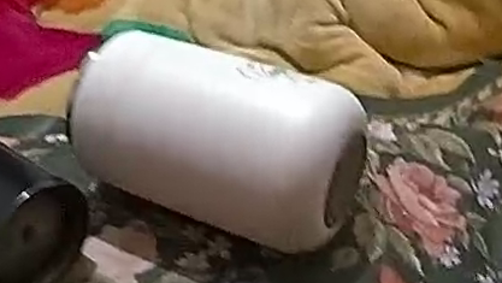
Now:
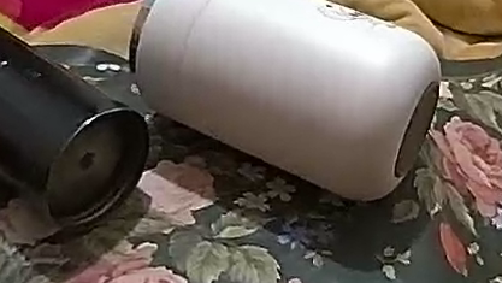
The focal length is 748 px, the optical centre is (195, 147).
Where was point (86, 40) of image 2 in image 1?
[45, 109]
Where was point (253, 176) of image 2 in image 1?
[194, 236]
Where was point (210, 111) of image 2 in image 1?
[144, 177]
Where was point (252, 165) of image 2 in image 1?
[193, 226]
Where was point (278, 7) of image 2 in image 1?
[202, 70]
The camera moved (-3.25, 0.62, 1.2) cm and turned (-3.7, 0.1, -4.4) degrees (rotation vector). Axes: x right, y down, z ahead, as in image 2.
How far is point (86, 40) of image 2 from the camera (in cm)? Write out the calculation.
In image 1: (45, 109)
Lens distortion: small
Without the rotation = (45, 109) rotated by (3.7, -0.1, 4.4) degrees = (48, 49)
Shift in x = 48 - 86 = -38 px
Pixels from centre = 48 - 195 = -147 px
Depth = (focal length × move right - pixels from centre × move ahead) / shift = (748 × (-3.25) - (-147) × 1.2) / (-38) = (-2431 - (-176.4)) / (-38) = -2254.6 / (-38) = 59.3 cm
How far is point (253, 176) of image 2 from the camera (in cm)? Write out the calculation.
In image 1: (194, 236)
Lens distortion: small
Without the rotation = (194, 236) rotated by (3.7, -0.1, 4.4) degrees = (188, 187)
Shift in x = 188 - 253 = -65 px
Pixels from centre = 188 - 195 = -7 px
Depth = (focal length × move right - pixels from centre × move ahead) / shift = (748 × (-3.25) - (-7) × 1.2) / (-65) = (-2431 - (-8.4)) / (-65) = -2422.6 / (-65) = 37.3 cm
